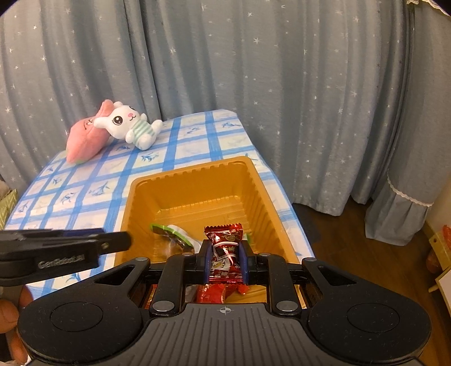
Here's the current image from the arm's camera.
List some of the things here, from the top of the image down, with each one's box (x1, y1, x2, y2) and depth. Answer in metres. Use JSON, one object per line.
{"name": "pink plush toy", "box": [66, 99, 115, 164], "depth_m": 0.528}
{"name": "white bunny plush toy", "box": [93, 102, 162, 150], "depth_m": 0.514}
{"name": "yellow plastic bin", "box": [115, 157, 299, 303], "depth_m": 0.386}
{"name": "green and white packet", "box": [150, 223, 202, 253], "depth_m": 0.301}

